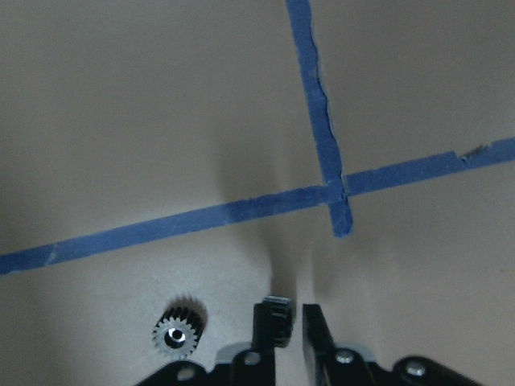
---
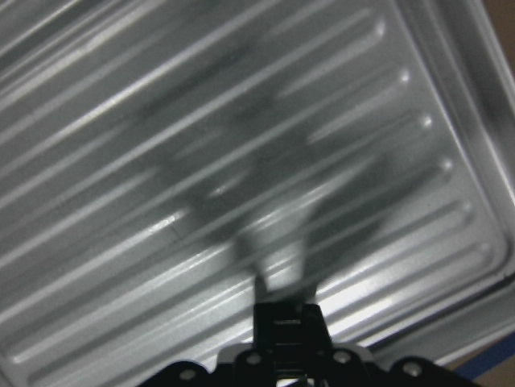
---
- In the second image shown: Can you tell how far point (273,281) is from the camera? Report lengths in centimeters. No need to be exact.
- Relative to the camera, point (273,281) sits at a depth of 16 centimeters.
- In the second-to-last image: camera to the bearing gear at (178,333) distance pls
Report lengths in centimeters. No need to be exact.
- From the lens, the bearing gear at (178,333) is about 18 centimeters away.
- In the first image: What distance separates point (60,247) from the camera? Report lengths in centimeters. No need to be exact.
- The photo places point (60,247) at a depth of 18 centimeters.
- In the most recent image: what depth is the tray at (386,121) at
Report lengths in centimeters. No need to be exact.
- The distance from the camera to the tray at (386,121) is 14 centimeters.
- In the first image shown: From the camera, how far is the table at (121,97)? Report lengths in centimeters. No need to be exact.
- The photo places the table at (121,97) at a depth of 17 centimeters.
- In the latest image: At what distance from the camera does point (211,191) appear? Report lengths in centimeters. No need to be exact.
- The distance between the lens and point (211,191) is 15 centimeters.
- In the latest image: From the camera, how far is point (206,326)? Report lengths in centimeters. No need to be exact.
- From where the picture was taken, point (206,326) is about 16 centimeters away.
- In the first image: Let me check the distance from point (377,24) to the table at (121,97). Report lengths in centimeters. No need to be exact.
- The direct distance between point (377,24) and the table at (121,97) works out to 12 centimeters.
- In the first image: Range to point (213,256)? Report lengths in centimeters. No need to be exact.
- In camera coordinates, point (213,256) has a depth of 18 centimeters.
